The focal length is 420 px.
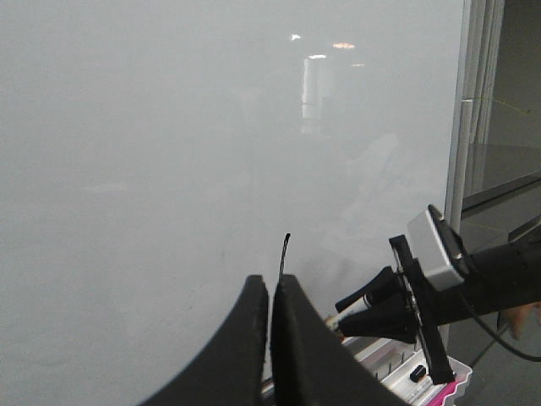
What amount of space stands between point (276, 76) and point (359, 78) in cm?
13.2

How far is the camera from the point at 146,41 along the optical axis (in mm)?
298

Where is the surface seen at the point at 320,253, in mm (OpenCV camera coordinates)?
(58, 77, 482)

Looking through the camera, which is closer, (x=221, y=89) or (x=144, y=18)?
(x=144, y=18)

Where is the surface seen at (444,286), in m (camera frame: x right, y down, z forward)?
(0.157, 0.091, 0.381)

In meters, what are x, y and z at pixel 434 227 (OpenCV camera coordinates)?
(0.145, 0.037, 0.370)

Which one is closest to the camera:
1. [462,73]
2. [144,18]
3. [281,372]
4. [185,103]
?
[281,372]

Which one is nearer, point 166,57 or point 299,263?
point 166,57

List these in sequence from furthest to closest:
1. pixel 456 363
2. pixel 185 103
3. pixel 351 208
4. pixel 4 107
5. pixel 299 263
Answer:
pixel 456 363, pixel 351 208, pixel 299 263, pixel 185 103, pixel 4 107

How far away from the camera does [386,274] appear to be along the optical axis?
43.3cm

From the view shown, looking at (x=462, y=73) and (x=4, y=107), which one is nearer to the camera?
(x=4, y=107)

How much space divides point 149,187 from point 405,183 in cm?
38.8

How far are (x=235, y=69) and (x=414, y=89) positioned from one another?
0.308 m

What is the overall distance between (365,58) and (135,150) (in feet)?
0.971

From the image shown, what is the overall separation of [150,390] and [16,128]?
0.234 metres

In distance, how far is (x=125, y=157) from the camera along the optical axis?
302 mm

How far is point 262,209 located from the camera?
405 millimetres

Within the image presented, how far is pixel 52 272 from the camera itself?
0.924 ft

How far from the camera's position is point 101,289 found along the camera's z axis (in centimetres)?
30.7

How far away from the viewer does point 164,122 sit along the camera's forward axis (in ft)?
1.044

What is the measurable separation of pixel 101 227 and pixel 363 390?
270 mm

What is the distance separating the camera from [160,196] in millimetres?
326

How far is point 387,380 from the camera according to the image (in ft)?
2.173
